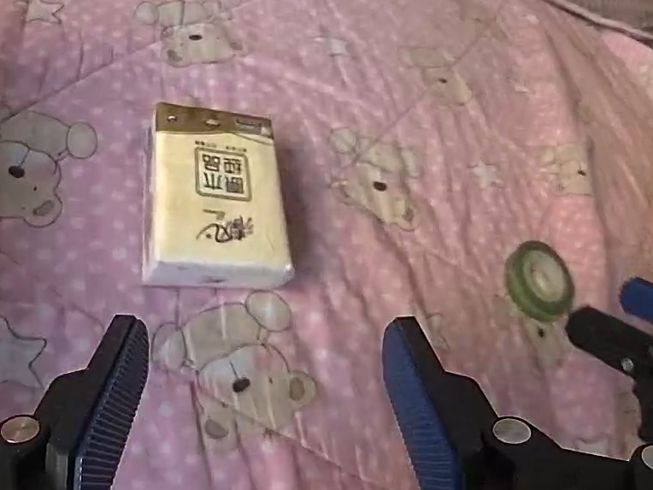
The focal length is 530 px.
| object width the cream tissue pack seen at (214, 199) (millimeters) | 53 |
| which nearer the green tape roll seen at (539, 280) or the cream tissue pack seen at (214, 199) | cream tissue pack |
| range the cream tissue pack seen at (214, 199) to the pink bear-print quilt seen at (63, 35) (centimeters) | 13 |
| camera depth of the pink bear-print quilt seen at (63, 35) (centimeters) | 25 |
